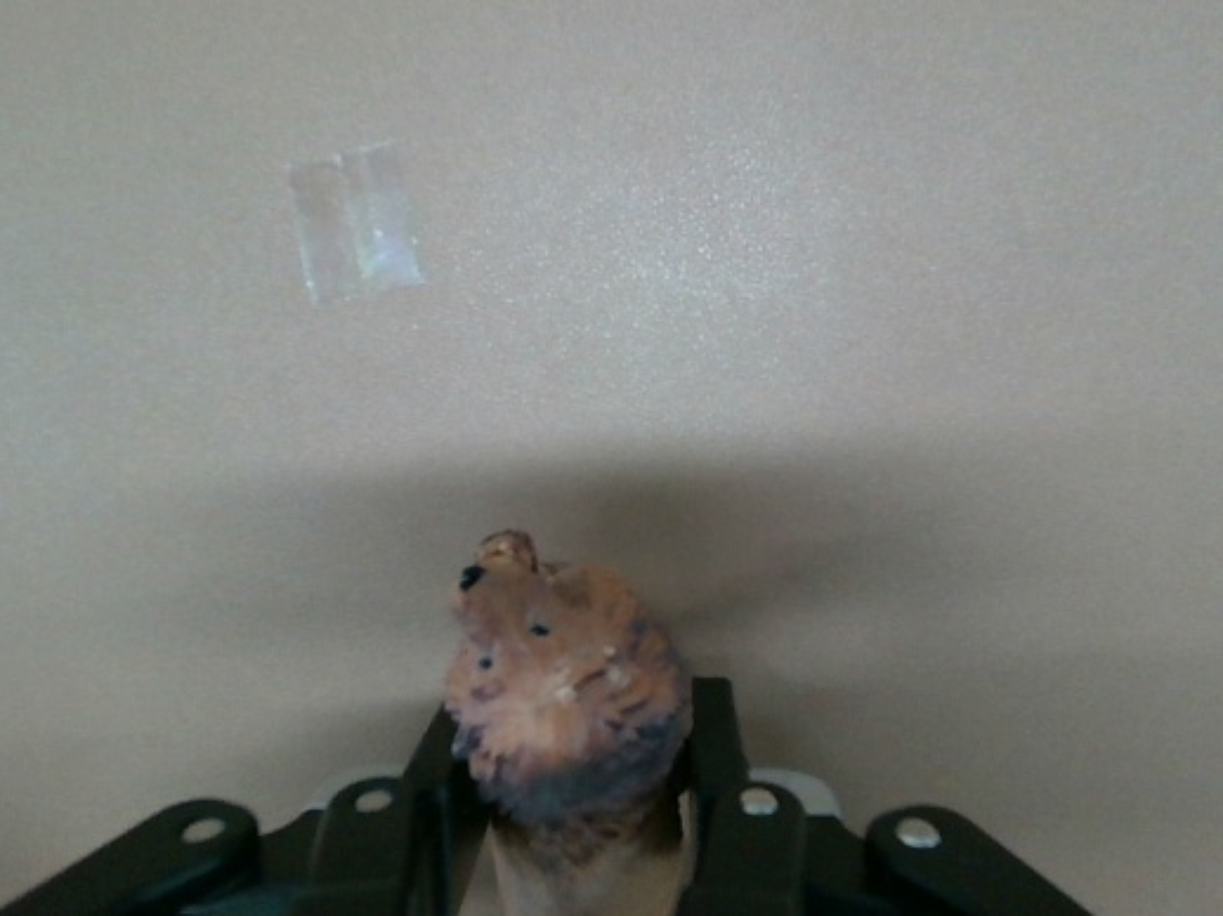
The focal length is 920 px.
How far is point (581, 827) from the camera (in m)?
0.119
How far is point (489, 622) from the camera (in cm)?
11.9
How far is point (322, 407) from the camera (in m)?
0.180
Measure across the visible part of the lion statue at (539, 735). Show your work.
Physical size ≈ 3.2 cm
Edges: (454, 735), (688, 735)
Size in the image = 688 - 454 = 234 px
